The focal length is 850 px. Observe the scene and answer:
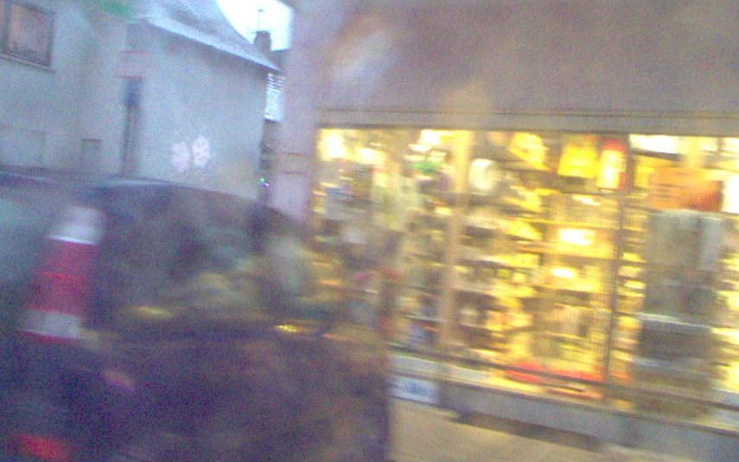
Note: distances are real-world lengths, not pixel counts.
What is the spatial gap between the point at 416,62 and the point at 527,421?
325cm

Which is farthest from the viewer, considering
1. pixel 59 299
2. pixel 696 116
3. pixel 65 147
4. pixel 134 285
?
pixel 65 147

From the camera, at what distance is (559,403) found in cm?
725

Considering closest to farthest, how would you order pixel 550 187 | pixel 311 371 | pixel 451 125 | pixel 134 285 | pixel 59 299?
1. pixel 59 299
2. pixel 134 285
3. pixel 311 371
4. pixel 451 125
5. pixel 550 187

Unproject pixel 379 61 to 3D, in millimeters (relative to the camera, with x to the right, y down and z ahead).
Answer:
(72, -1538, 8165)

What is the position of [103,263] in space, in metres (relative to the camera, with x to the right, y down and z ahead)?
(-0.86, 0.10, 2.68)

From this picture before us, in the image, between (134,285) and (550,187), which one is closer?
(134,285)

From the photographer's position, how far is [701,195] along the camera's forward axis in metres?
7.37

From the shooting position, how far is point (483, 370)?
7730 mm

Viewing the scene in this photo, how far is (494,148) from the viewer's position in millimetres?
8252

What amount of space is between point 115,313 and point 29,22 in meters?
18.8

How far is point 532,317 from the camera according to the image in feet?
34.4

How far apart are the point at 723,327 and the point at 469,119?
2.63 meters

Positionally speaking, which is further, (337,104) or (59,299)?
(337,104)

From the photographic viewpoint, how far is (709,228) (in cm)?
716

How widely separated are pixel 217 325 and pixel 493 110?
16.4 feet

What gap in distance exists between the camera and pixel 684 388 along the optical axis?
24.3 ft

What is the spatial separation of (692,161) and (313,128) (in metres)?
3.38

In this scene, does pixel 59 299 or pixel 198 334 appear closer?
pixel 59 299

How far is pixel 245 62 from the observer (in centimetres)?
2332

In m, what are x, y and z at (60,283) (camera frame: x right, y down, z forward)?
(-0.98, 0.16, 2.60)

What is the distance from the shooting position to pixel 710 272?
23.2ft

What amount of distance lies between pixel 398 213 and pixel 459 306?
2152 millimetres
